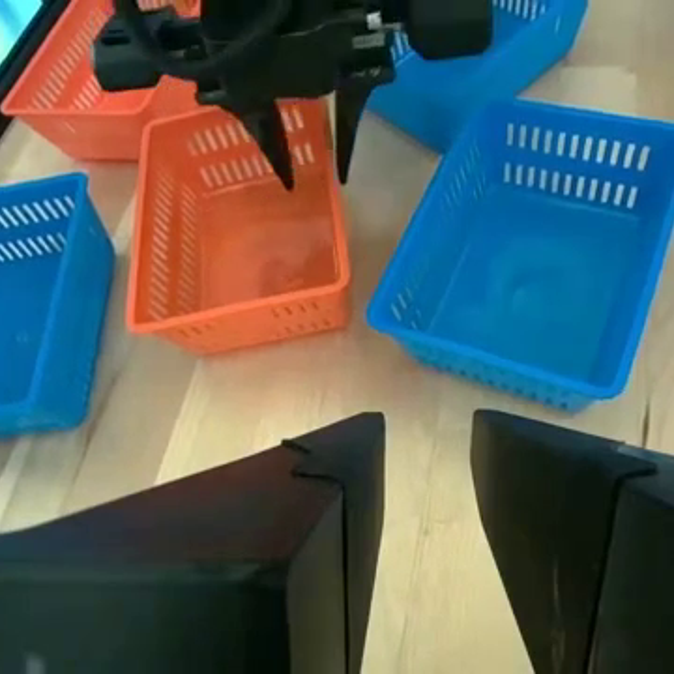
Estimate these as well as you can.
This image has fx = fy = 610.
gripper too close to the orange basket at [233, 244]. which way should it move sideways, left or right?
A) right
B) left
A
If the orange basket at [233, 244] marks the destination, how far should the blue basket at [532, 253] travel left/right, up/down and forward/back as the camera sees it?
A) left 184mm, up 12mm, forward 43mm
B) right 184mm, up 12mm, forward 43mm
A
